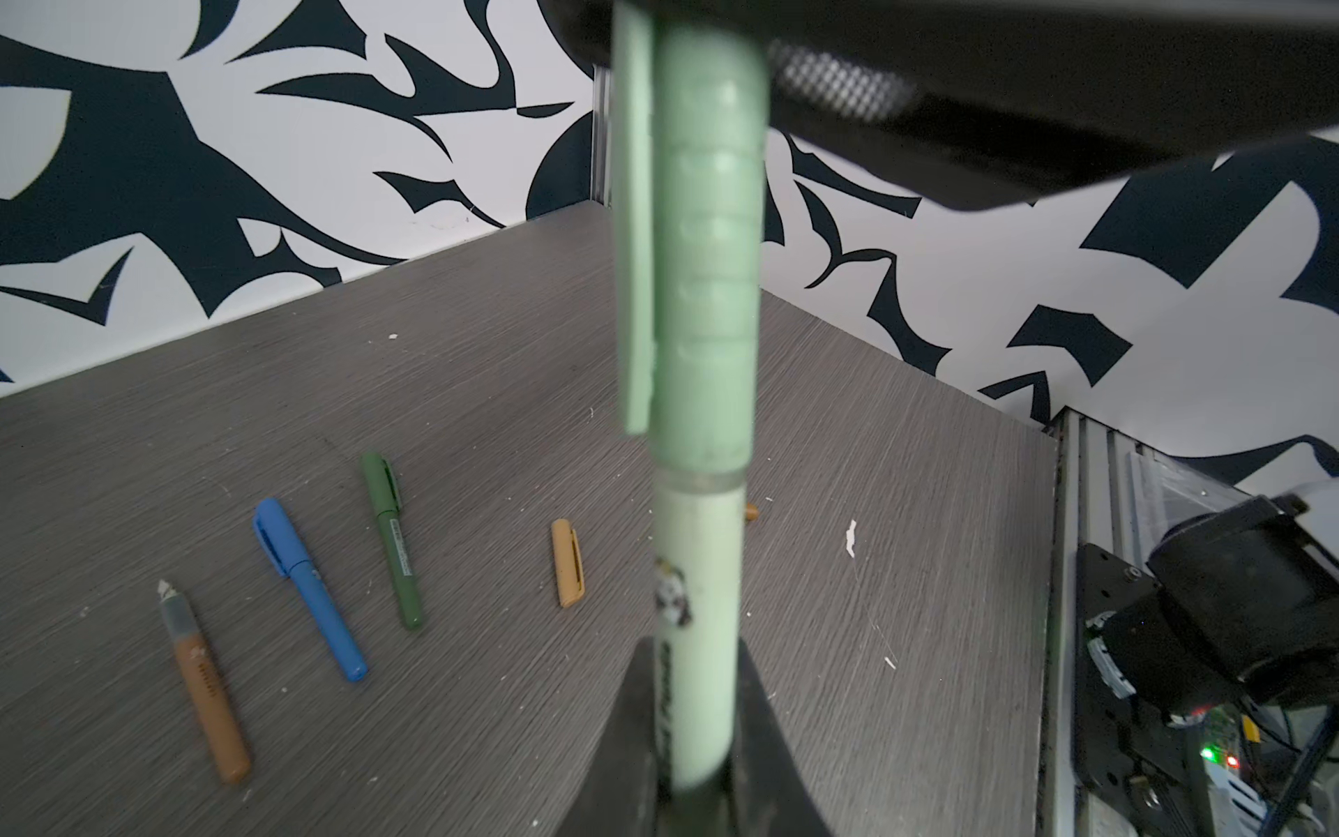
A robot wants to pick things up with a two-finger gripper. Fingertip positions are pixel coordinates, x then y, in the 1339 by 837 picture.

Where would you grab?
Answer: [[277, 605], [343, 565]]

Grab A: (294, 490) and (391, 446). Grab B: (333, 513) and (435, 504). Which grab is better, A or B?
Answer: B

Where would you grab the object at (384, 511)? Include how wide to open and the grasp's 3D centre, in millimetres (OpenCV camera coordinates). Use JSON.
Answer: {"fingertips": [[361, 546], [421, 524]], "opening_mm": 36, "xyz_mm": [-201, 86, 318]}

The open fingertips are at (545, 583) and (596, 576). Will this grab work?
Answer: Yes

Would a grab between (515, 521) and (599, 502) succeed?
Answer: No

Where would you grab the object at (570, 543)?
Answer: [[556, 508], [581, 631]]

